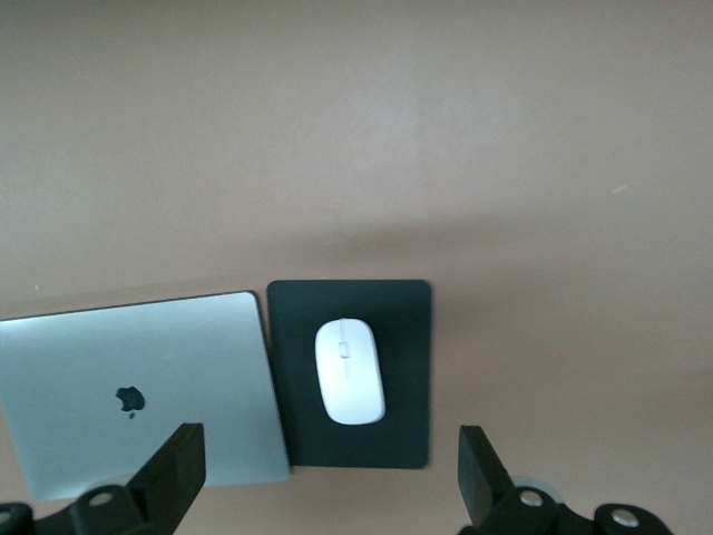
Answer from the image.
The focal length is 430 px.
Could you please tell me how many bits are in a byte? Eight
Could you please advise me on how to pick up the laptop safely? Keep it closed and support it evenly
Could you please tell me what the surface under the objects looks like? Plain, smooth and beige
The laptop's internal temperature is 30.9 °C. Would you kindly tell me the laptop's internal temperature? 30.9 °C
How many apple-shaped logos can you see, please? One
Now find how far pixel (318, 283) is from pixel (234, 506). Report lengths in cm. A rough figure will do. Approximately 28 centimetres.
